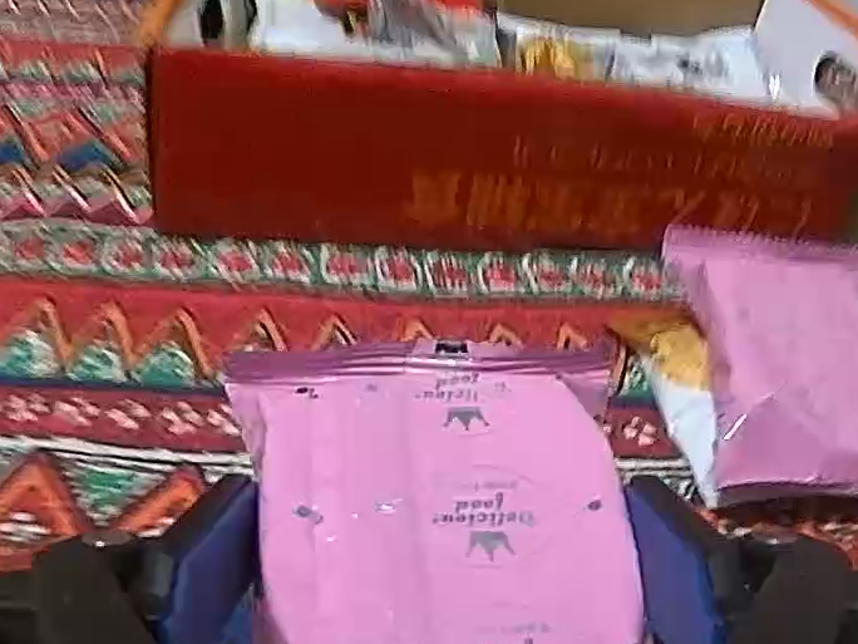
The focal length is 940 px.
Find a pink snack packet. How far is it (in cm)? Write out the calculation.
Location: (448, 534)
Edge pixels: (259, 557), (634, 536)
Size in pixels = √((634 - 259)² + (557 - 536)²) = 376 px
Real size ≈ 5.3 cm
Distance = focal length × real size / size in pixels = 940 × 5.3 / 376 = 13.2 cm
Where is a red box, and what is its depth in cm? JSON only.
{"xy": [529, 170], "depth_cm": 31.3}
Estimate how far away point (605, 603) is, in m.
0.12
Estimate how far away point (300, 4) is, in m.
0.46
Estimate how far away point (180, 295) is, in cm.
28.6
